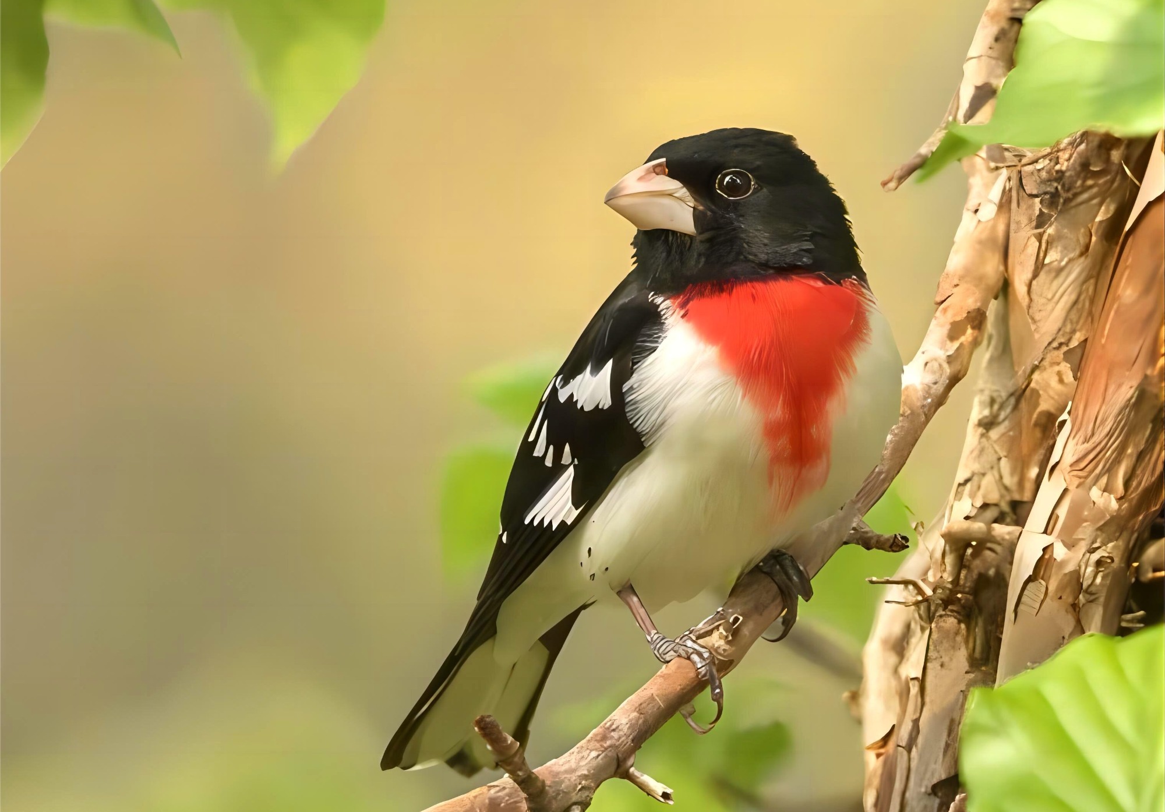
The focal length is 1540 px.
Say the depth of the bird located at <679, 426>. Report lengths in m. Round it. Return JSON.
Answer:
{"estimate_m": 0.36}
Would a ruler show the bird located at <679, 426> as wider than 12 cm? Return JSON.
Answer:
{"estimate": false}
